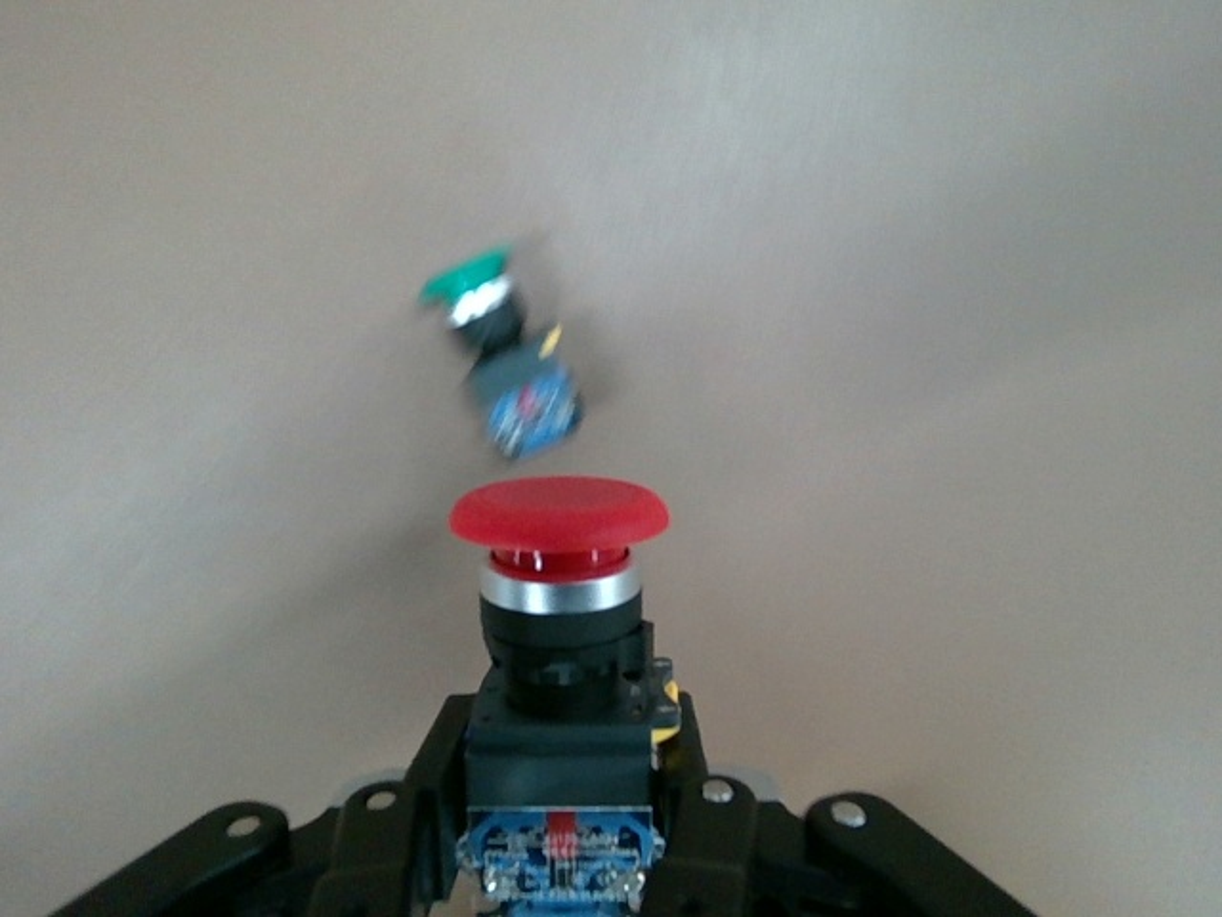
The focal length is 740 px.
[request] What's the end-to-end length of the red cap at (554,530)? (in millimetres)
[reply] 40 mm
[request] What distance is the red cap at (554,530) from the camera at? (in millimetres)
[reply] 132 mm
